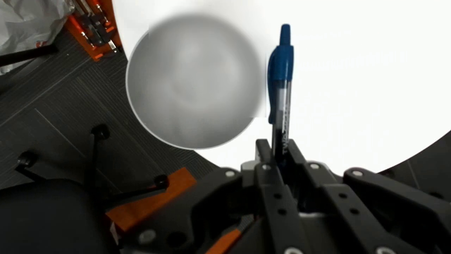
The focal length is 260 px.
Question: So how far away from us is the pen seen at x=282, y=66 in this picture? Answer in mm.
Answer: 142mm

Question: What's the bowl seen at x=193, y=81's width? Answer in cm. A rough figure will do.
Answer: 17cm

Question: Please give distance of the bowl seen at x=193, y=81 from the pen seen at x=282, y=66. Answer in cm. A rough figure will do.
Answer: 26cm

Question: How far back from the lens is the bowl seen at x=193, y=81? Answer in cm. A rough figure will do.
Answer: 38cm

